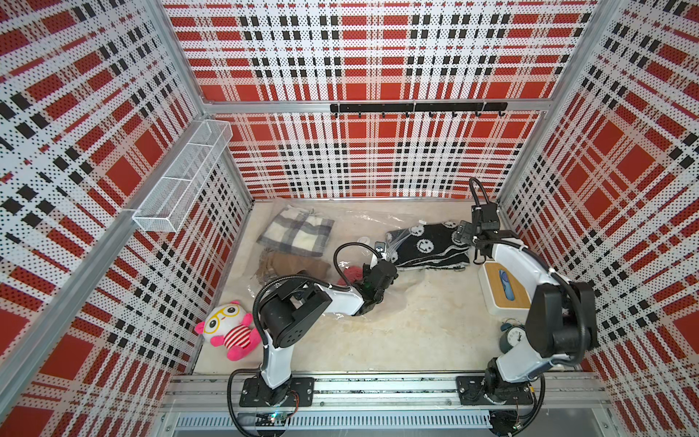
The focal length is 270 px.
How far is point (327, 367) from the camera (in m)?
0.80
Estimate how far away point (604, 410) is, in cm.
72.4
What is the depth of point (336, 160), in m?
1.13
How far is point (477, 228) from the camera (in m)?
0.72
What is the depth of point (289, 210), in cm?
113.5
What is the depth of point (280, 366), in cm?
59.3
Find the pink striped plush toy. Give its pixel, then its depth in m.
(227, 325), 0.790 m
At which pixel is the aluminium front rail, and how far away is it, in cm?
(556, 392), 76.5 cm
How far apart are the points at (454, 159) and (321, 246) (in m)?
0.66
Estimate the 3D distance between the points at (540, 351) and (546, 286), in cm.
12.0
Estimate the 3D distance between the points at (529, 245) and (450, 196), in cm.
39.3
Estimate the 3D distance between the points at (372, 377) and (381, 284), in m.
0.29
